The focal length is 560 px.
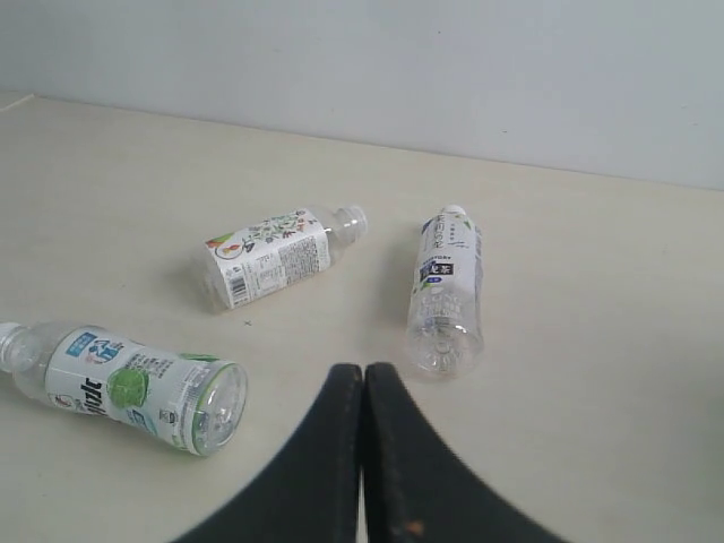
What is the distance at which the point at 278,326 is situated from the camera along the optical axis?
1.771ft

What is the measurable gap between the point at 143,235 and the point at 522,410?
18.56 inches

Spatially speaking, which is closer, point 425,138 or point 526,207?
point 526,207

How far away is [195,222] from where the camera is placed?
688 millimetres

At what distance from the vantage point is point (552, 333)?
1.688 ft

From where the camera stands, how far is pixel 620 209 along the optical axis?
26.12 inches

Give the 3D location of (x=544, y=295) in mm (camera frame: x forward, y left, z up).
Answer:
(554, -183, -47)

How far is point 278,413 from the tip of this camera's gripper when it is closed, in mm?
363

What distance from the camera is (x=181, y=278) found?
0.603 metres

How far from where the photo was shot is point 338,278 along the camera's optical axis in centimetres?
59.0

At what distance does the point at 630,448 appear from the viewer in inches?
16.57

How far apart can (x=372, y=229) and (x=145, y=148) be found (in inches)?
16.23

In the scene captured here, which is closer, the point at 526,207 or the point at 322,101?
the point at 526,207

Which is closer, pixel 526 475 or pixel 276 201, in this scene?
pixel 526 475

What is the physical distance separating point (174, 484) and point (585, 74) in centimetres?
60.3

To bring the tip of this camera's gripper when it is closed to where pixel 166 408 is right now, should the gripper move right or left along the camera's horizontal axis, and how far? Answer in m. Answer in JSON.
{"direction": "left", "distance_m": 0.140}

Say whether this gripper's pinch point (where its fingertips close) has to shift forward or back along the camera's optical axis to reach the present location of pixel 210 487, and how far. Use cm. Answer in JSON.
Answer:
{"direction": "forward", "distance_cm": 29.4}

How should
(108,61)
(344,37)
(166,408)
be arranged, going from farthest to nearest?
(108,61)
(344,37)
(166,408)

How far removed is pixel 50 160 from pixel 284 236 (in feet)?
1.615

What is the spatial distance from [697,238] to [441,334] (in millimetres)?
350

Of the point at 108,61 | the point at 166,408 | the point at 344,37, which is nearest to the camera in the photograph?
the point at 166,408

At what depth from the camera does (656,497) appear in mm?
392

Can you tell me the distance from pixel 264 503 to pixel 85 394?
1.371ft

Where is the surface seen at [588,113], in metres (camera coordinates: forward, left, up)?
(0.686, -0.279, 0.165)

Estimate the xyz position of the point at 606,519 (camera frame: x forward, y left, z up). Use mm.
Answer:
(381, -167, -183)

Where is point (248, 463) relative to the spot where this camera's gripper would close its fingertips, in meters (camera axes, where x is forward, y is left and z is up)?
(0.307, 0.087, -0.130)

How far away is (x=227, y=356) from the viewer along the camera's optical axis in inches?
20.17
